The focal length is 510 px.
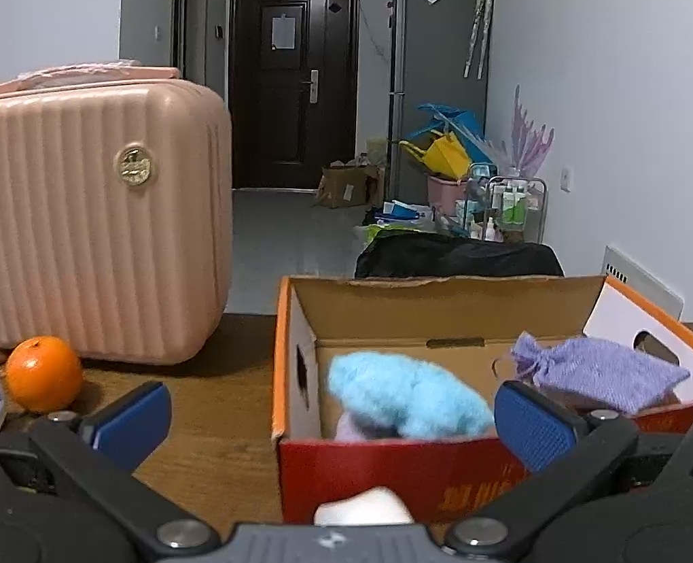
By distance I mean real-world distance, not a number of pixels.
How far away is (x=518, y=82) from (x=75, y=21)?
88.66 inches

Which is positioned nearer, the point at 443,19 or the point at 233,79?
the point at 443,19

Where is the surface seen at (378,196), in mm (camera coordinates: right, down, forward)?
(257, -675, 3992)

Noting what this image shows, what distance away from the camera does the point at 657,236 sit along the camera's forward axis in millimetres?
1110

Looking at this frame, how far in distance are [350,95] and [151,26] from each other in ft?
7.204

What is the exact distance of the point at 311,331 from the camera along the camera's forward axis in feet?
1.503

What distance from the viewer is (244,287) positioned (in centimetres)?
257.3

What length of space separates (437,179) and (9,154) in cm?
241.7

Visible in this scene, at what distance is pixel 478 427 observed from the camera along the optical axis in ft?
0.820

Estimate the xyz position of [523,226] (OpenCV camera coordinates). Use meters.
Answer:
(0.656, -0.201, 1.796)

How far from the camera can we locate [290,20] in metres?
4.133

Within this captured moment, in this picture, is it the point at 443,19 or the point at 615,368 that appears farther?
the point at 443,19

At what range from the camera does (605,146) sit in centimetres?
138.3

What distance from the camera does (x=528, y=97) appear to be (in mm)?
2035

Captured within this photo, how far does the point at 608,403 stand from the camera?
0.270 metres

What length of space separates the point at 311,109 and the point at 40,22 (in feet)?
8.853

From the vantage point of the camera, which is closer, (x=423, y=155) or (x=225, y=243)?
(x=225, y=243)

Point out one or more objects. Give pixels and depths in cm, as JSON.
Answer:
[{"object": "purple knitted pouch", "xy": [602, 372], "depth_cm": 29.3}, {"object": "fluffy light-blue soft toy", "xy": [403, 393], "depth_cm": 25.0}, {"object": "pink ribbed case", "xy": [70, 221], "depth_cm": 34.6}]
